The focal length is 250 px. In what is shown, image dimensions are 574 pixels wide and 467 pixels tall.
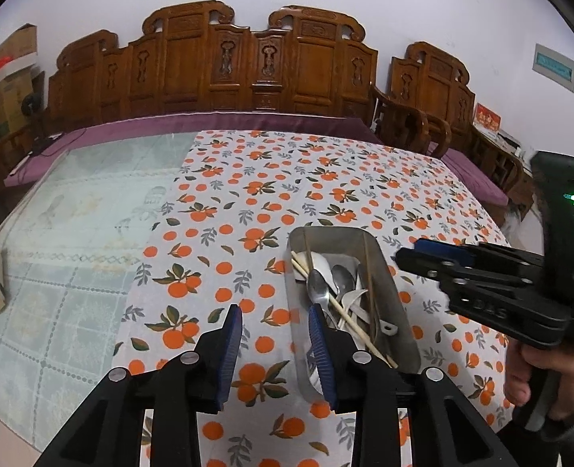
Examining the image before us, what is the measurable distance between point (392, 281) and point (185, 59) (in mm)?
1395

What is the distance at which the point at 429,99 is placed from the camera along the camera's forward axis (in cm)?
118.8

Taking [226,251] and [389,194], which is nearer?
[226,251]

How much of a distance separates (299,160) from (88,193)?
0.500 metres

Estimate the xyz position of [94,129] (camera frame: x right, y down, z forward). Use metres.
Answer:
(-1.082, -0.621, 0.994)

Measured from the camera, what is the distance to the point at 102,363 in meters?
0.197

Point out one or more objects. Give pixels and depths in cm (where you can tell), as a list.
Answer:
- steel tray (395, 297): 25.9 cm
- glass-topped table (76, 238)
- orange-print tablecloth (260, 202): 42.9 cm
- carved wooden bench (260, 69): 108.0 cm

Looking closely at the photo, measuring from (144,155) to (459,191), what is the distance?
905 millimetres

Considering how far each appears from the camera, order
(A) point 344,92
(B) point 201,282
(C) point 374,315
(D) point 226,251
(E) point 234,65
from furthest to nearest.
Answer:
1. (A) point 344,92
2. (E) point 234,65
3. (D) point 226,251
4. (B) point 201,282
5. (C) point 374,315

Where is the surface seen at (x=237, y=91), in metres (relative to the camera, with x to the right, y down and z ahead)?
(-0.252, -0.753, 1.125)

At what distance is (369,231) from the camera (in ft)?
1.343

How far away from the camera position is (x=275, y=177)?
0.496m

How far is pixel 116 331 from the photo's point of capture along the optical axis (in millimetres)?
231

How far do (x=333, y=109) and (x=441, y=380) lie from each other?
1.382m

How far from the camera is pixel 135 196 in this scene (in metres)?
0.415

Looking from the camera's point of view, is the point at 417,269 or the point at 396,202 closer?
the point at 417,269

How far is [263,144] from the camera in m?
0.609

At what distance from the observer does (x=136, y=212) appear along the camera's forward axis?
38.3 centimetres
